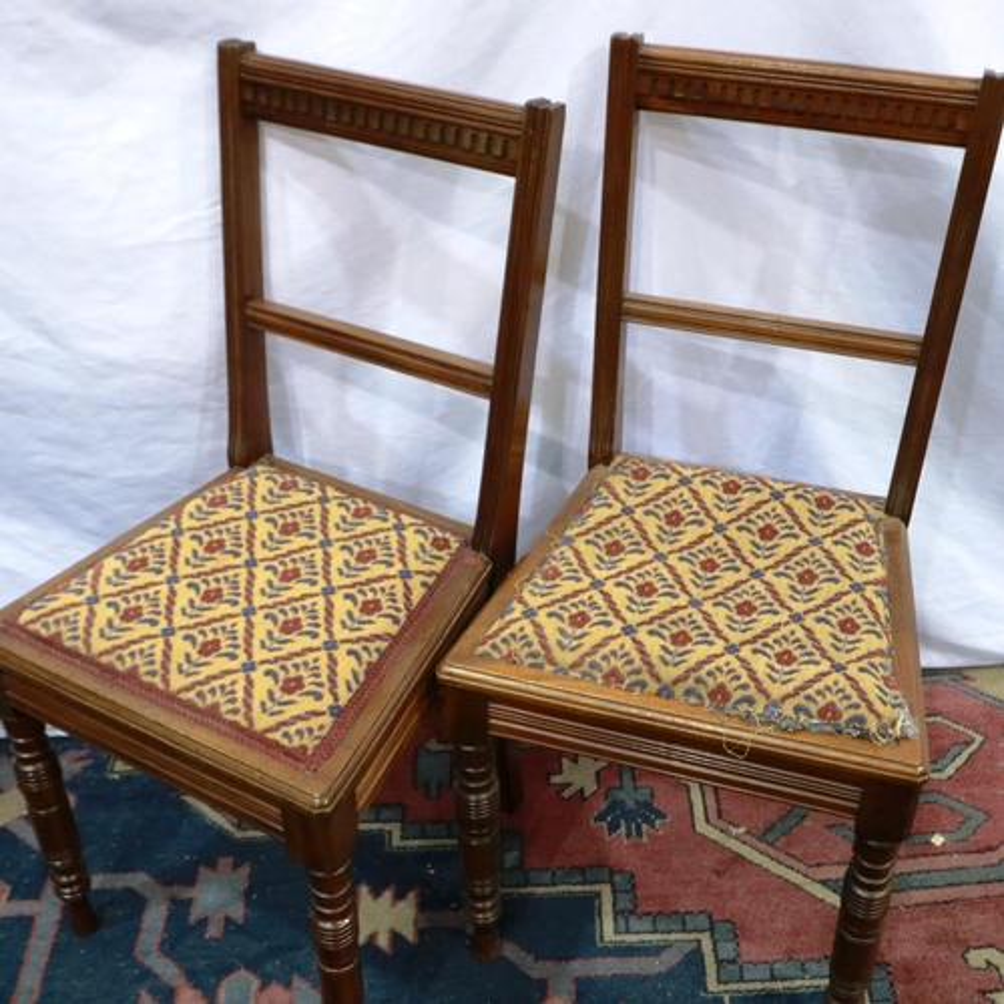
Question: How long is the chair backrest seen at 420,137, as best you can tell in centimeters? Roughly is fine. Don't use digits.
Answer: Fifty-eight centimetres

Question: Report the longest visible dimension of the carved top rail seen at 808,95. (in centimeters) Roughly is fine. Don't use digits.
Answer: Thirty-four centimetres

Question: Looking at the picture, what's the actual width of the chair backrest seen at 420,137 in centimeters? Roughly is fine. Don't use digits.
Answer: Thirty-seven centimetres

